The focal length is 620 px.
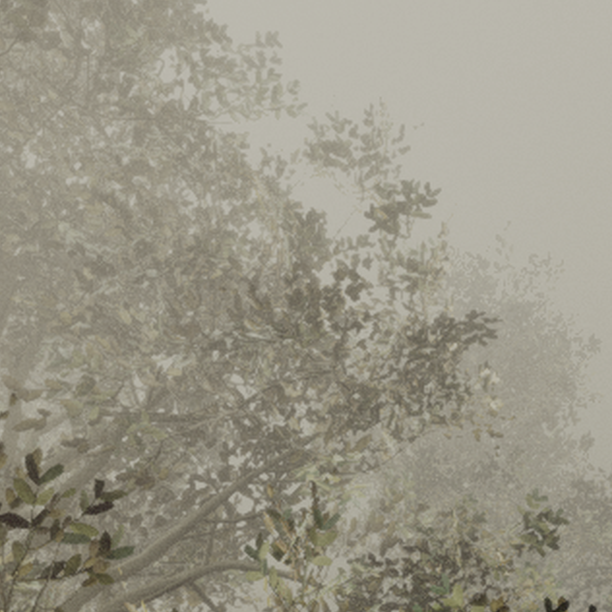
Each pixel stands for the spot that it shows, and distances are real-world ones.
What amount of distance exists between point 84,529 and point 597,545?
55.6ft

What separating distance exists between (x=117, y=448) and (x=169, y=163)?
375cm

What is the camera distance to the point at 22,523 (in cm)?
403

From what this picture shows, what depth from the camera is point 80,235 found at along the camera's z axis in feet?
28.2

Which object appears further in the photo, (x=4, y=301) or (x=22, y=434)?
(x=22, y=434)

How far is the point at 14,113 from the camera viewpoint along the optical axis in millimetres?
7750

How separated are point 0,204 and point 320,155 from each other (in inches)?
169

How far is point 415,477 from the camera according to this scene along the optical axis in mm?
15975

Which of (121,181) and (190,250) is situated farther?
(121,181)

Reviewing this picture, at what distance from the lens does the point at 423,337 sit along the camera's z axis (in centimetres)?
754

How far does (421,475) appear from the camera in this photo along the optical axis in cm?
1608

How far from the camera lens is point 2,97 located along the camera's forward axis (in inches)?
326

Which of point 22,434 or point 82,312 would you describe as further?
point 22,434

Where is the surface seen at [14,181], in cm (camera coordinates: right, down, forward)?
(-359, -148, 866)

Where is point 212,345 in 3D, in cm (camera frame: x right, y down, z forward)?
(-106, 52, 751)

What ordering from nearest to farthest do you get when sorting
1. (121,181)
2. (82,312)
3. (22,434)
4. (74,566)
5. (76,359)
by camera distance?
1. (74,566)
2. (76,359)
3. (121,181)
4. (82,312)
5. (22,434)

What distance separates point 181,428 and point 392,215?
384 cm

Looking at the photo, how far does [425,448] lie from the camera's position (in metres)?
16.3

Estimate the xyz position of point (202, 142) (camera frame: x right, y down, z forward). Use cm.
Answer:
(-128, -206, 876)

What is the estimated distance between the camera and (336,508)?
9.94m

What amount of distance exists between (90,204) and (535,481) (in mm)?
19834

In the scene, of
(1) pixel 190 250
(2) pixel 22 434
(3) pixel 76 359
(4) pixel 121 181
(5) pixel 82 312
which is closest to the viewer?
(3) pixel 76 359

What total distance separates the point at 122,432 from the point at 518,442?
17.8 m
